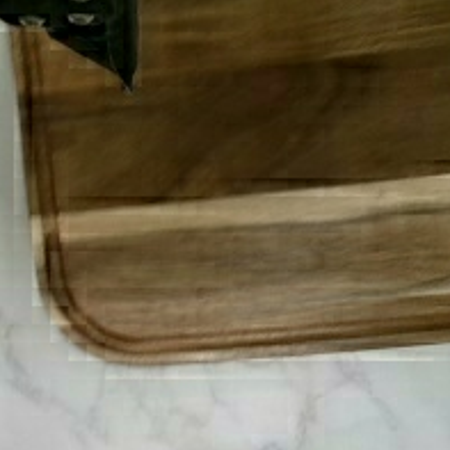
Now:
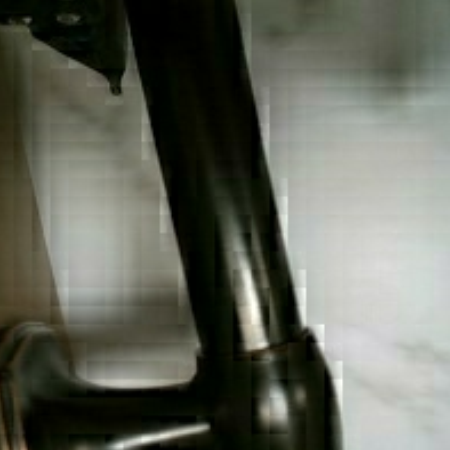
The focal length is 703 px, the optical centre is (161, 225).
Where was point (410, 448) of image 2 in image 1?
out of view
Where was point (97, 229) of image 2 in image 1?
out of view
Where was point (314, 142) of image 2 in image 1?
out of view
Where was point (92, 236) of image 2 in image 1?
out of view
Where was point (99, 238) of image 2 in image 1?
out of view
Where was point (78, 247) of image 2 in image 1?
out of view
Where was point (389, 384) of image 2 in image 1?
out of view
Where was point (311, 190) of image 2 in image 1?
out of view
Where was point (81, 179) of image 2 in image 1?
out of view
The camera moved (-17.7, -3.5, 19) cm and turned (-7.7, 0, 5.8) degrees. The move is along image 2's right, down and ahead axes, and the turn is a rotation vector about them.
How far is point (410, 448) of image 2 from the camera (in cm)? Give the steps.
In image 1: out of view, so can't triangulate
Estimated depth ≈ 21.7 cm
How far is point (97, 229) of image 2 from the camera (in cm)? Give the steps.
In image 1: out of view, so can't triangulate
Estimated depth ≈ 21.9 cm
